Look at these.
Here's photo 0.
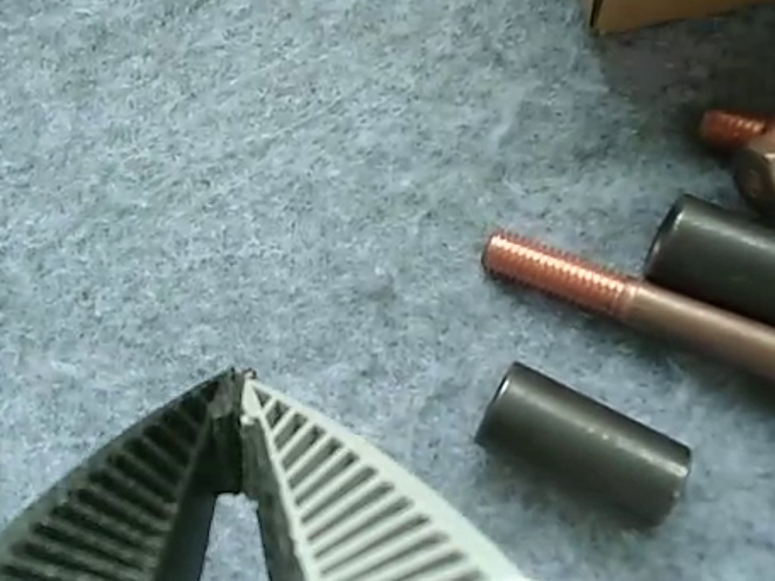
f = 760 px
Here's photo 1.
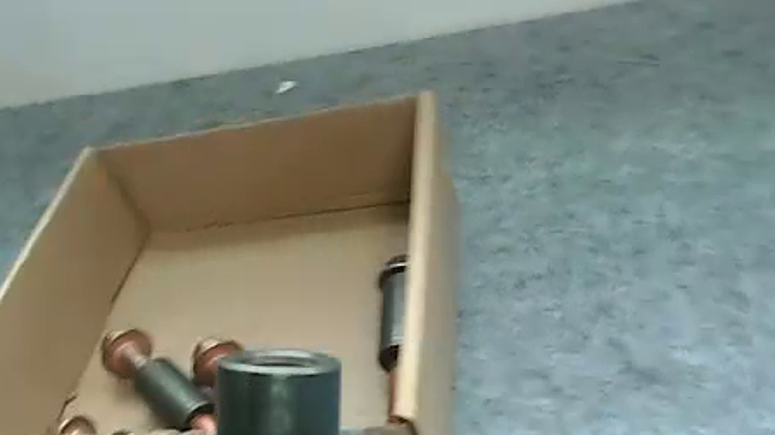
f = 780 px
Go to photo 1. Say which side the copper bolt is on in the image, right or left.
Left.

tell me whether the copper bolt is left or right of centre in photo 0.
Right.

